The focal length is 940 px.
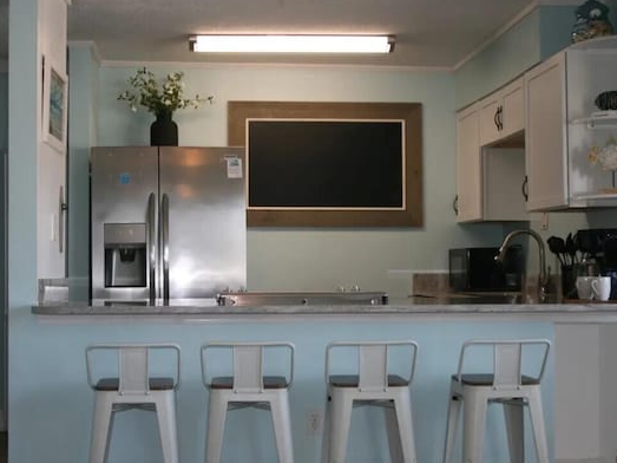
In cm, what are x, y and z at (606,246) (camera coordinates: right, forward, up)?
(140, 446, -7)

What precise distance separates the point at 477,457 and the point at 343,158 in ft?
9.59

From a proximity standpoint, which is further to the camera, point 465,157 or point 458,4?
point 465,157

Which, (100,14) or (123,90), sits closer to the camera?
(100,14)

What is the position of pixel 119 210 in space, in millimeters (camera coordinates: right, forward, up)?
(-1105, 5508, 121)

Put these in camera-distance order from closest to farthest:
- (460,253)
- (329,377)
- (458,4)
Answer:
(329,377) < (458,4) < (460,253)

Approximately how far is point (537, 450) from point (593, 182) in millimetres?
1445

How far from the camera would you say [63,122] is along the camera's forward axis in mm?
4601

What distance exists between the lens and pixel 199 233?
555 cm

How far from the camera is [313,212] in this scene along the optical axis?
624 cm

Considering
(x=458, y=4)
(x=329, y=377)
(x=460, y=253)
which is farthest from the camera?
(x=460, y=253)

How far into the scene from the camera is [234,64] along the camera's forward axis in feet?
20.4

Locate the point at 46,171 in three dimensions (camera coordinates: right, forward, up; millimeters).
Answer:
(-1187, 4259, 270)

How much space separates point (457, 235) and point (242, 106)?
1684mm

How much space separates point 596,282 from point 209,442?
6.12ft

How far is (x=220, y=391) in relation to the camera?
143 inches

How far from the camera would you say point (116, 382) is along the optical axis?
12.2 ft

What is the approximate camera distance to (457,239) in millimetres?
6398

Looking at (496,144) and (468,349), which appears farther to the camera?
(496,144)

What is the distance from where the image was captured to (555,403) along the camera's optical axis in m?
4.45

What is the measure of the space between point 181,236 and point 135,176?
449 mm

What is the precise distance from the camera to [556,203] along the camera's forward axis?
15.2ft

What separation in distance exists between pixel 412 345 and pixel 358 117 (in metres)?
2.68
